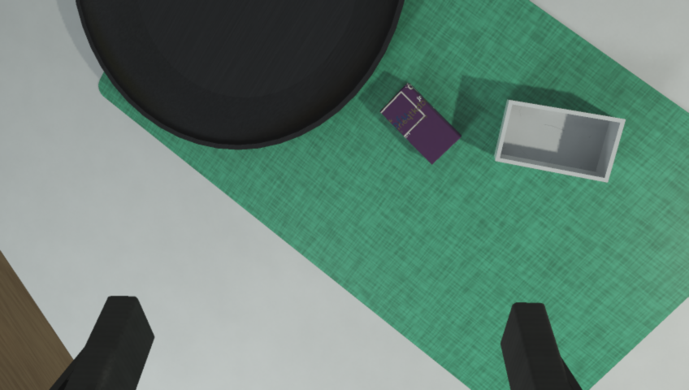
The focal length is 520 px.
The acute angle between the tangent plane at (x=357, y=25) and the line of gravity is 67 deg.
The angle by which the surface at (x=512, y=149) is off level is 0 deg.
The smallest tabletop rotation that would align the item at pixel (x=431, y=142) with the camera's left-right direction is 44 deg.
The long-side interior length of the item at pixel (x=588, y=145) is 6 centimetres.
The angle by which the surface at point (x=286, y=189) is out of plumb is 90 deg.
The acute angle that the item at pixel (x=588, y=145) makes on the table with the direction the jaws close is 9 deg.
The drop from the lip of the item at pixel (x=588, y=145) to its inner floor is 3 centimetres.
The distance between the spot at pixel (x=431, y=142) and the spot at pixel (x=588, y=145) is 10 centimetres.
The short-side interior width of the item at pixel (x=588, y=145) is 3 centimetres.
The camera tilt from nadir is 18 deg.
